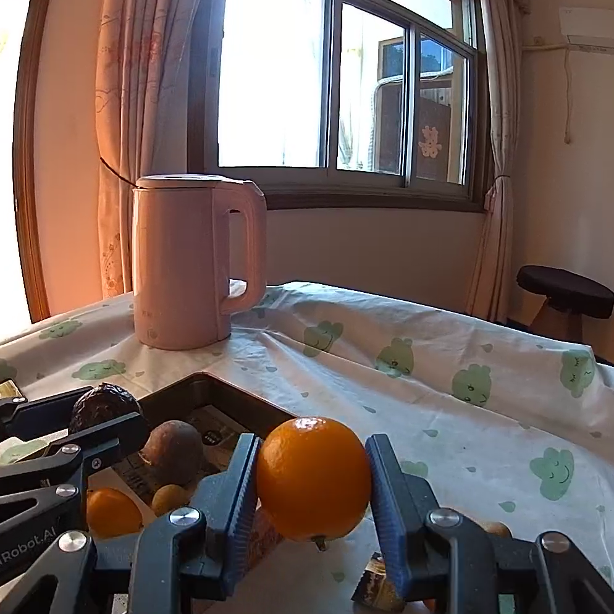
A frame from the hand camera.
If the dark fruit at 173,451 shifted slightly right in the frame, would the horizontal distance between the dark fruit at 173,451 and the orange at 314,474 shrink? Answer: yes
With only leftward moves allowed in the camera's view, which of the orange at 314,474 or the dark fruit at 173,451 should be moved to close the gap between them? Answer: the orange
